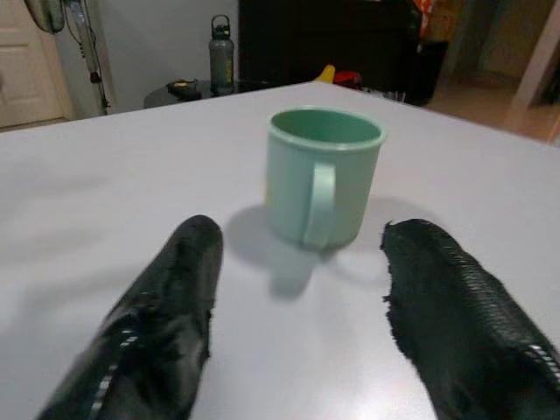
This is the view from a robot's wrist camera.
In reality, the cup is 7.0 centimetres wide.
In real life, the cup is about 10.5 centimetres long.
